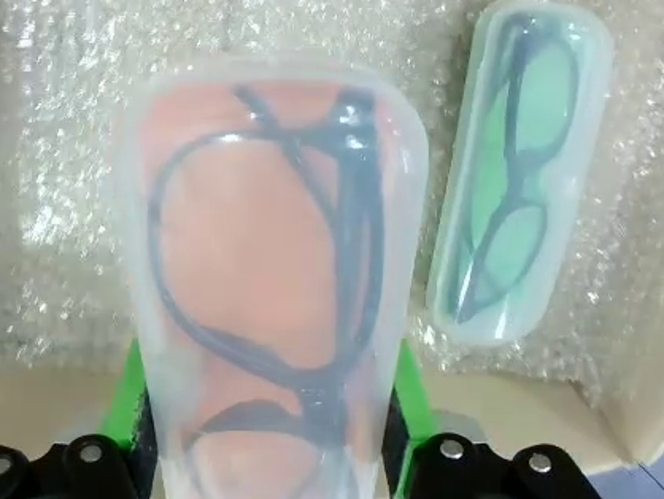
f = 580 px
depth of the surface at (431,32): 8.8 inches
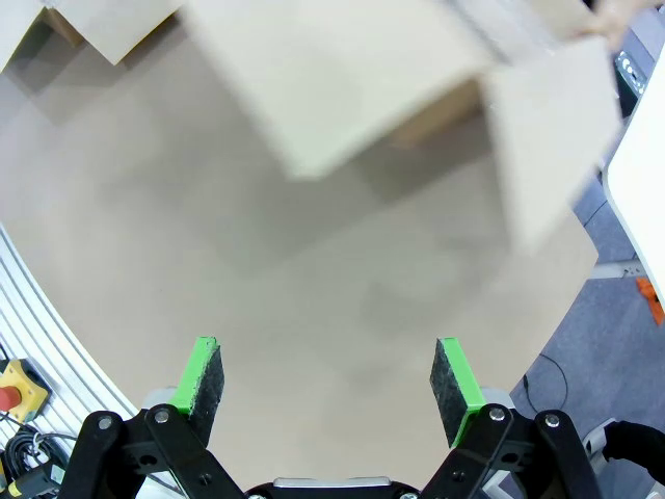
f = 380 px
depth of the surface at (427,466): 16.5 inches
